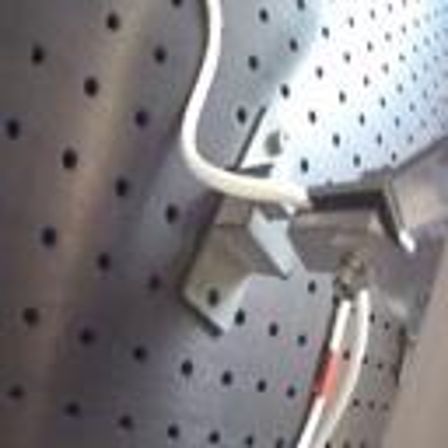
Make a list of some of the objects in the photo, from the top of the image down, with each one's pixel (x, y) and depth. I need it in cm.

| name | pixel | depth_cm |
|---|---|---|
| white cable | [264, 190] | 13.5 |
| gray metal bracket | [246, 239] | 15.9 |
| white cable | [313, 425] | 21.5 |

